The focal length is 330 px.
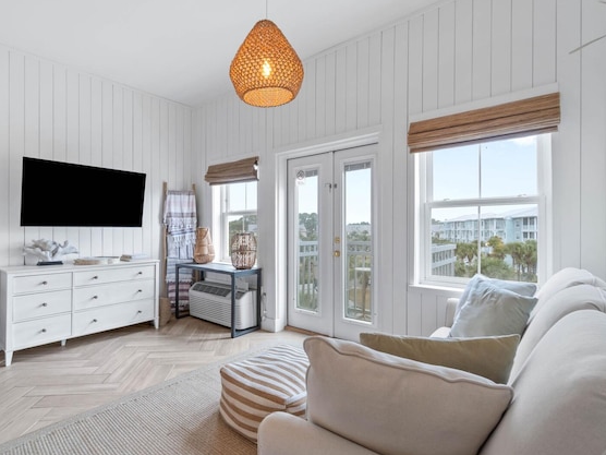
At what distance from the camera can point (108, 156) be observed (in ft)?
12.6

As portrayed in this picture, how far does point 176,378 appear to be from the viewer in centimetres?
251

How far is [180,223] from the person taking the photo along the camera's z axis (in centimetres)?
438

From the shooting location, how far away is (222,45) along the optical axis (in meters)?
3.13

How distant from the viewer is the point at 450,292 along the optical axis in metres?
2.52

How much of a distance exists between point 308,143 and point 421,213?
52.1 inches

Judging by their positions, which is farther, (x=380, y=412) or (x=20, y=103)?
(x=20, y=103)

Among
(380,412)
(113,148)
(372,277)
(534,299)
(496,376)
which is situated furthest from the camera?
(113,148)

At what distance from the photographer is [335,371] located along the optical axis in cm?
80

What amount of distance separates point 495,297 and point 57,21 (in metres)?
3.79

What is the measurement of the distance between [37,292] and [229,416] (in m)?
2.24

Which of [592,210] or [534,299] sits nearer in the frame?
[534,299]

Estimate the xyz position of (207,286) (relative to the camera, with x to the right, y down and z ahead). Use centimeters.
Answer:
(-118, 73, 409)

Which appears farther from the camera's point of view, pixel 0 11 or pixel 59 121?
pixel 59 121

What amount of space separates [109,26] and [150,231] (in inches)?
89.9

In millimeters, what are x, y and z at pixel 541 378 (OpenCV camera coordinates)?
(478, 302, 681)

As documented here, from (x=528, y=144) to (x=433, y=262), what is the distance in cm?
107

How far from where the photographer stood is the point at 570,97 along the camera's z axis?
2.12 meters

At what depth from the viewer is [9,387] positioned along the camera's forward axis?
7.71 ft

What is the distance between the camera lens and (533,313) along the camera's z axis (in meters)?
1.61

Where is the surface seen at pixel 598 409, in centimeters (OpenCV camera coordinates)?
(44, 27, 51)

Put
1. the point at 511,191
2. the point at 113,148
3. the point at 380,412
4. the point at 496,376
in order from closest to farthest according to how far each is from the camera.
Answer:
the point at 380,412 → the point at 496,376 → the point at 511,191 → the point at 113,148

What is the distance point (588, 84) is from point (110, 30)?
359 cm
